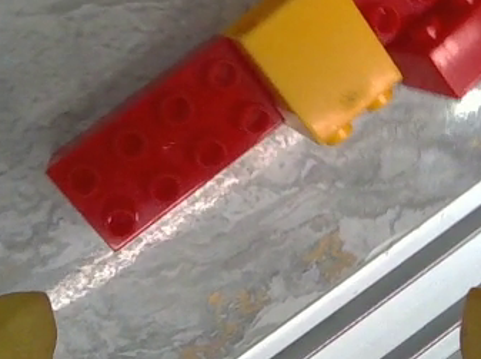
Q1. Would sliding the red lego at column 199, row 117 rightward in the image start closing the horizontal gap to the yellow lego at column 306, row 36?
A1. yes

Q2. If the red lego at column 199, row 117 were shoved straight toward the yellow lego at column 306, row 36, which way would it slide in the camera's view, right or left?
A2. right

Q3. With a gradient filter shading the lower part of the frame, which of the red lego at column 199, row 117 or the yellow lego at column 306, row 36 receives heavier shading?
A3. the red lego

